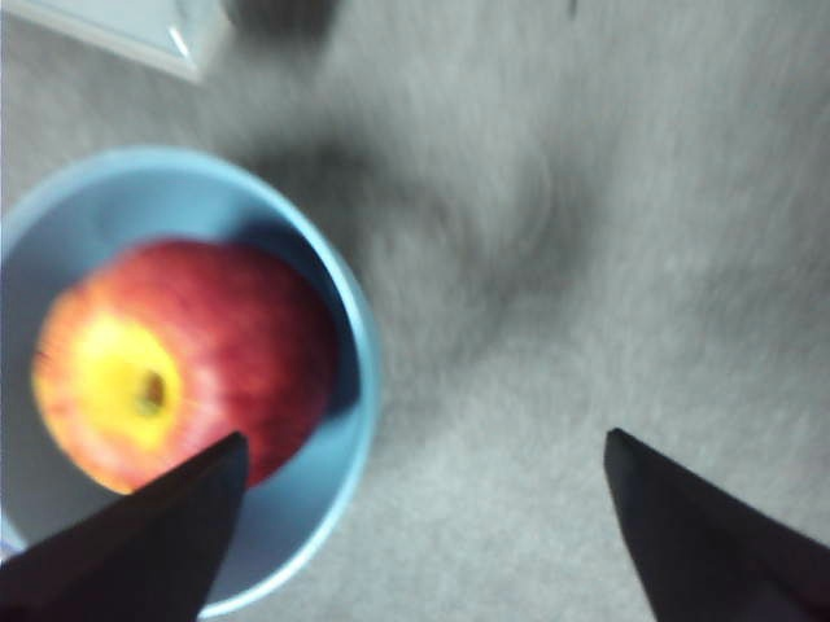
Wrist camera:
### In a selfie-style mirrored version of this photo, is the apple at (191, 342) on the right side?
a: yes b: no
a

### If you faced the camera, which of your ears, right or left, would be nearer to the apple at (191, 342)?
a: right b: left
a

